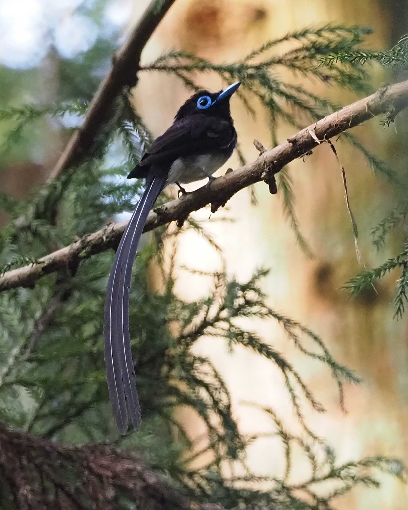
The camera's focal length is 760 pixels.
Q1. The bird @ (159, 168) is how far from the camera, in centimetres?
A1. The bird @ (159, 168) sits about 64.2 cm away.

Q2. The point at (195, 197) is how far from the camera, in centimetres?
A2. The point at (195, 197) sits about 57.2 cm away.

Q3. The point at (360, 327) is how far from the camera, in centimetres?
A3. The point at (360, 327) sits about 88.1 cm away.

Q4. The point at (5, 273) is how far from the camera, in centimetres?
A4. The point at (5, 273) sits about 64.9 cm away.

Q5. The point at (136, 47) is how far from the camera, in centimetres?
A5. The point at (136, 47) sits about 70.6 cm away.

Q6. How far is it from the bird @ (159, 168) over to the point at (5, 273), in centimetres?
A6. It's about 15.9 cm.

